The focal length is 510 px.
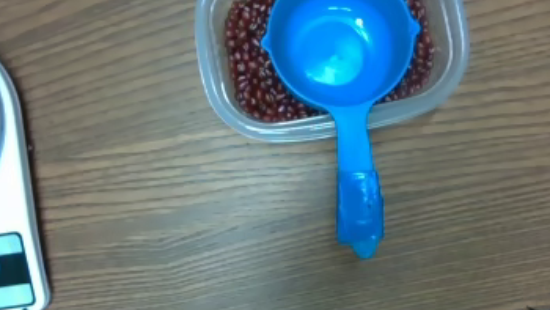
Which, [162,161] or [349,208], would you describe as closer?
[349,208]

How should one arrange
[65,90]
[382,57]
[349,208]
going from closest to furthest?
[349,208], [382,57], [65,90]

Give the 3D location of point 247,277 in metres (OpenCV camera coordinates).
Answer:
(-0.020, 0.090, 0.374)

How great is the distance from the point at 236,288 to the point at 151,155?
117mm

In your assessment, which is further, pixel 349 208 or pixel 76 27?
pixel 76 27

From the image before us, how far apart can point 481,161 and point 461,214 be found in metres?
0.041

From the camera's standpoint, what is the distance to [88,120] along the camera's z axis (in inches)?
15.16

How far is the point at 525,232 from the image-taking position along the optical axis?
1.189 feet

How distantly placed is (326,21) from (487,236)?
0.192 meters

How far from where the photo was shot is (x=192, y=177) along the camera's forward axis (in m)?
0.379

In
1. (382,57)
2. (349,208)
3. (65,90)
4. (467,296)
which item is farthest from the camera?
(65,90)

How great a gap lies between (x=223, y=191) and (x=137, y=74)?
4.29 inches

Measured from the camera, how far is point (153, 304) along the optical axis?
0.377 meters

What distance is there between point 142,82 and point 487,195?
0.267 meters

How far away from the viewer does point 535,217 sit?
1.189 ft

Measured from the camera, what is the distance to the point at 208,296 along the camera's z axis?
375 mm

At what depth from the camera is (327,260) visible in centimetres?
37.1

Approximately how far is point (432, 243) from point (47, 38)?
1.068 ft

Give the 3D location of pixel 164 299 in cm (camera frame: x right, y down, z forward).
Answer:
(-8.2, 10.7, 37.7)

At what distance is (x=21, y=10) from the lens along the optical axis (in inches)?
15.40

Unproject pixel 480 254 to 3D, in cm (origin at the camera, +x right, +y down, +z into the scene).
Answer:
(14.8, 7.2, 36.4)

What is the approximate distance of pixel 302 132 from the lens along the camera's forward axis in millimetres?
307
